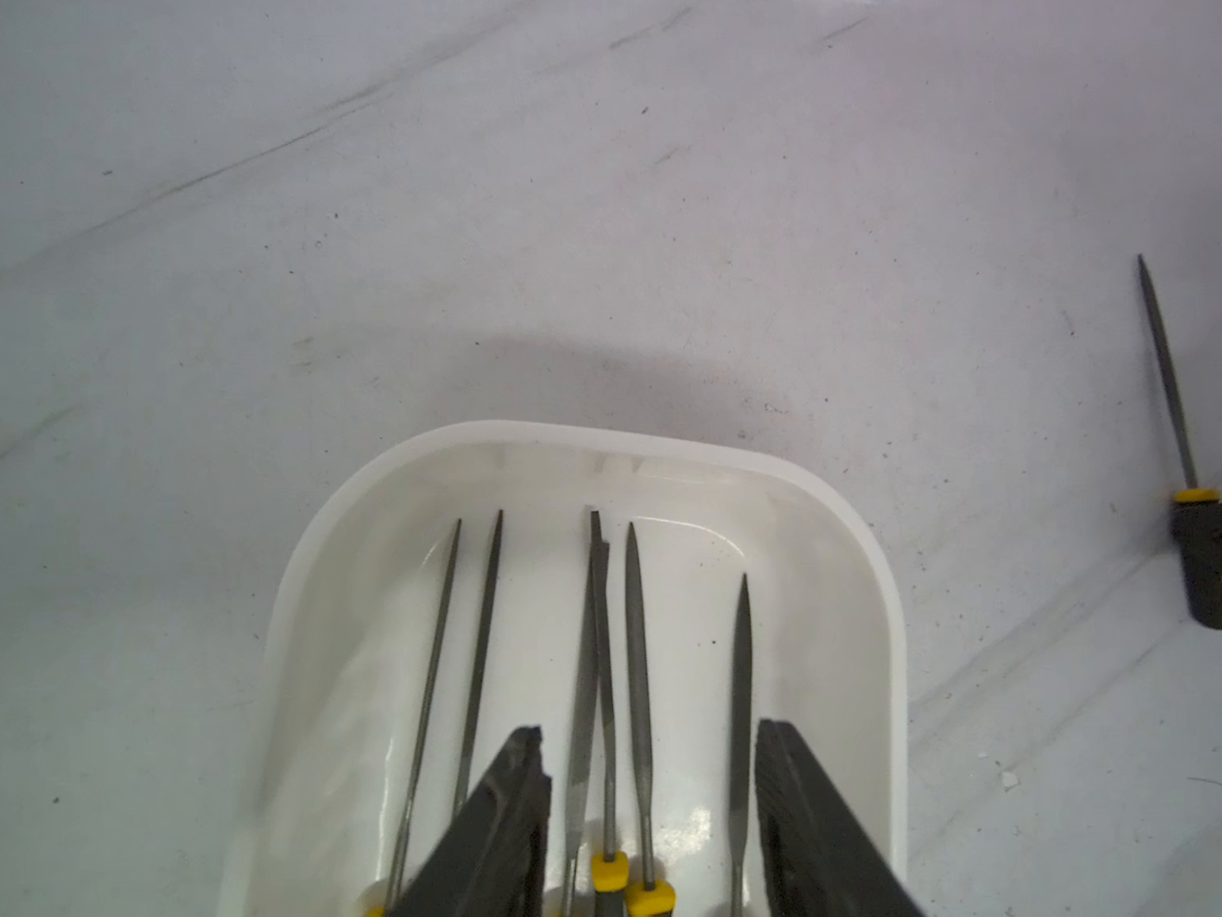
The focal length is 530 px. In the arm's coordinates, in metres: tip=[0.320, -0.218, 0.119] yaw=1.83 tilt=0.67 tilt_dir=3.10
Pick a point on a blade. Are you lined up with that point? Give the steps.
Blade: pixel (1149, 293)
Spot straight below the gripper: (570, 638)
Offset right in the image ~ 0.298 m
Offset up in the image ~ 0.153 m
Image right, in the arm's axes = (cos(yaw), sin(yaw)) = (cos(1.83), sin(1.83)) = (-0.256, 0.967)
Image up, in the arm's axes = (-sin(yaw), cos(yaw)) = (-0.967, -0.256)
Move = offset right * image right + offset up * image up = 0.298 * (-0.256, 0.967) + 0.153 * (-0.967, -0.256) = (-0.224, 0.249) m
Goal = tip + move = (0.320, -0.218) + (-0.224, 0.249) = (0.096, 0.031) m
Length of the move = sqrt((-0.224)**2 + 0.249**2) = 0.335 m
Lined up (within 0.02 m)? 0.335 >= 0.02, so no
